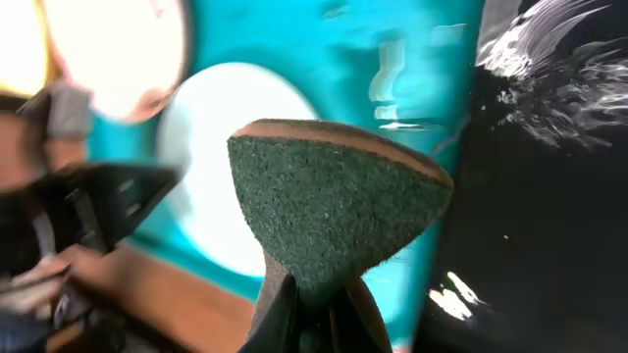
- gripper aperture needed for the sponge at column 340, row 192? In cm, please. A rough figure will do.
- 4 centimeters.
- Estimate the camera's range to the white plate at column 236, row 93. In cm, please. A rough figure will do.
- 28 centimeters.
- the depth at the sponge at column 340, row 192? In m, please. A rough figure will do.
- 0.07 meters.
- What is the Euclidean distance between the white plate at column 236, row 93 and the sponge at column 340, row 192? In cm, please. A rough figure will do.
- 23 centimeters.
